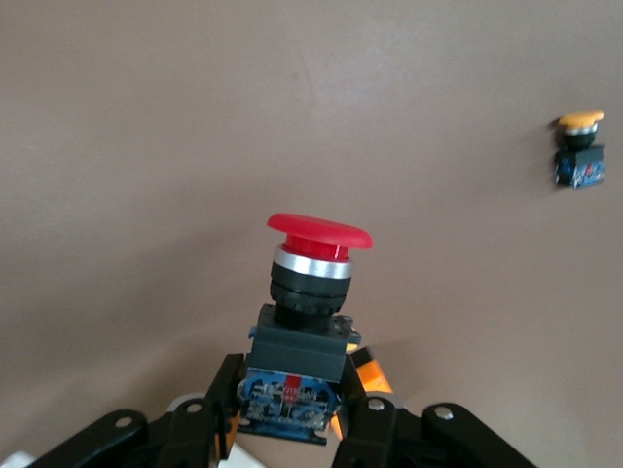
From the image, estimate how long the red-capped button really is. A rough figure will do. 3 centimetres
